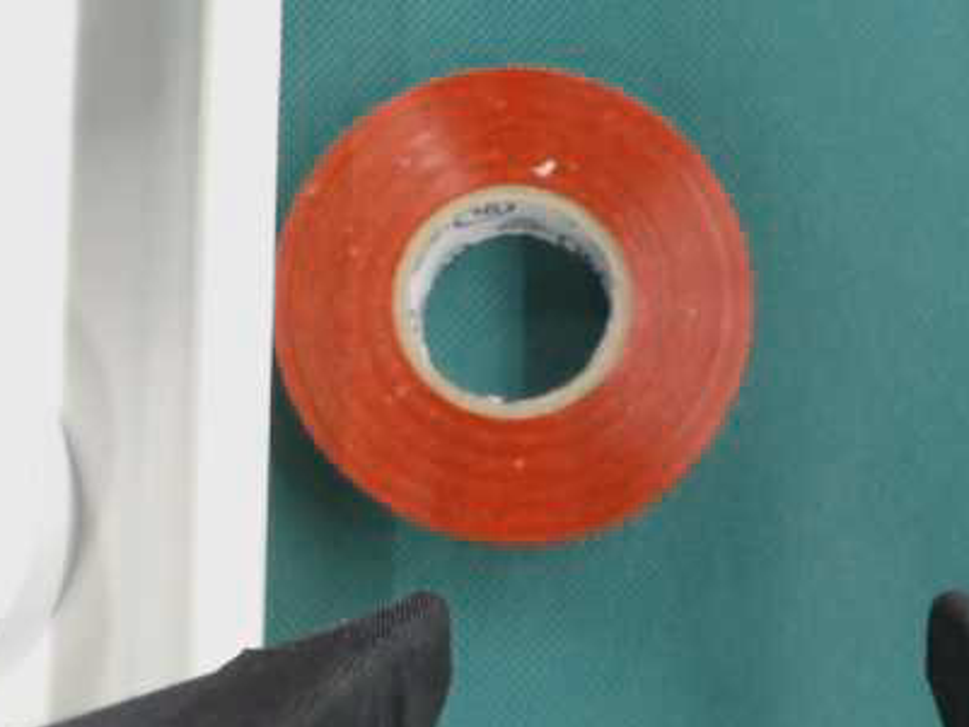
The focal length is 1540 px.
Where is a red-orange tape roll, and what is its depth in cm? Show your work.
Position in the image: (472, 158)
Endpoints: (513, 68), (513, 542)
Apparent size = 542 − 68 = 474 px
True size ≈ 7.4 cm
Depth = focal length × true size ÷ apparent size = 1540 × 7.4 ÷ 474 = 24.0 cm
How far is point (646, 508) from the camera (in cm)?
25.5
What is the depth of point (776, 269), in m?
0.259
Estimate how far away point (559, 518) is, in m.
0.237
